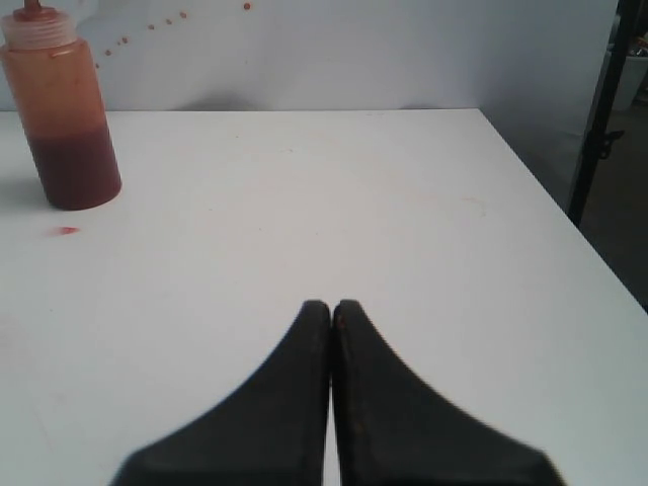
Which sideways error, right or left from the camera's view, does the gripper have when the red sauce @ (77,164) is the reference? Right.
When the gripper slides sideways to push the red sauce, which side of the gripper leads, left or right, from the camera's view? Left.
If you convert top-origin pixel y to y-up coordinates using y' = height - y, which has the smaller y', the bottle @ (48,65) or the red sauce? The red sauce.
